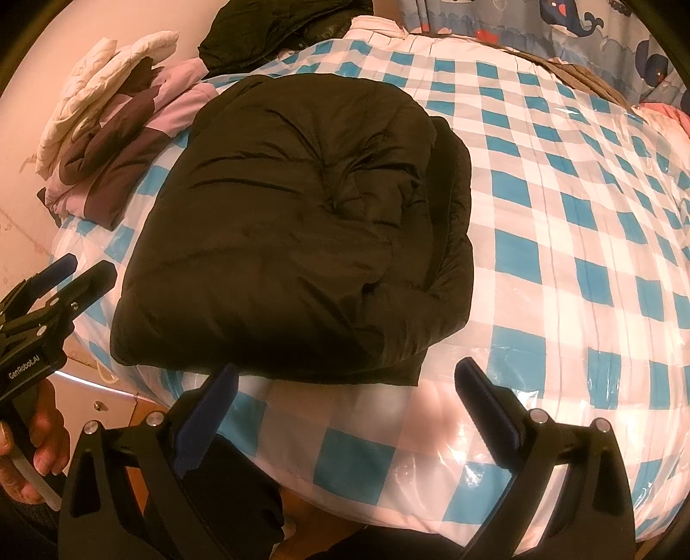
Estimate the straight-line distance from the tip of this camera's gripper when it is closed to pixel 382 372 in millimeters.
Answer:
57

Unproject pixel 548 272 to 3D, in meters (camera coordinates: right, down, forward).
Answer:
(0.201, -0.016, 0.213)

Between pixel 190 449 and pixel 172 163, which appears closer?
pixel 190 449

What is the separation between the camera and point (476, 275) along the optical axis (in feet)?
0.731

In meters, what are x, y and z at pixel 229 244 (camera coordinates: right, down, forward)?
(-0.058, -0.021, 0.120)

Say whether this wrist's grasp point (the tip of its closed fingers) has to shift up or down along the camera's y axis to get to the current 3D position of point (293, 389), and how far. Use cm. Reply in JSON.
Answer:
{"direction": "down", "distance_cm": 4.5}

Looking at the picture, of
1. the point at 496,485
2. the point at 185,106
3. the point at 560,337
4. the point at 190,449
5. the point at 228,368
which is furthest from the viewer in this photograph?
the point at 185,106

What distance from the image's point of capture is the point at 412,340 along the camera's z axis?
0.138 metres

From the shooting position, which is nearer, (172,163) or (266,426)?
(266,426)

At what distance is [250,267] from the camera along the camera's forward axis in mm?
115

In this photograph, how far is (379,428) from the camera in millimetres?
176

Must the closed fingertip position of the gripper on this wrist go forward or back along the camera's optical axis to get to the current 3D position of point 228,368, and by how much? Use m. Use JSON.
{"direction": "back", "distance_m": 0.030}

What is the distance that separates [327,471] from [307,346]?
5.15 inches

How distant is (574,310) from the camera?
7.42 inches

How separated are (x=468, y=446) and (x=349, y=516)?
113 millimetres

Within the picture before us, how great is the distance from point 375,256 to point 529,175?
0.319 m

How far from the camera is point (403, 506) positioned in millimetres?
147

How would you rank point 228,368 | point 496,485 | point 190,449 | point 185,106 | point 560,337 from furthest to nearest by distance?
point 185,106, point 560,337, point 496,485, point 228,368, point 190,449

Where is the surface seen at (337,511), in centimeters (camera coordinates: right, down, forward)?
(-0.8, 18.3, 16.1)

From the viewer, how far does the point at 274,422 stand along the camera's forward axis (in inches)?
7.58

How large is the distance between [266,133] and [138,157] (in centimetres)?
30.5

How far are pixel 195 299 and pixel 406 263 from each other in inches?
4.71

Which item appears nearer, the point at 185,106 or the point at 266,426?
the point at 266,426

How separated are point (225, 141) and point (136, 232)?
0.244m

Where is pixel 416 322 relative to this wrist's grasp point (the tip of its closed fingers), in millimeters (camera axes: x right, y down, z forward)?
(35, -18, 9)

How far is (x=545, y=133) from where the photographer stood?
326 millimetres

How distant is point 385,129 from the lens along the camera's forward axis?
6.32 inches
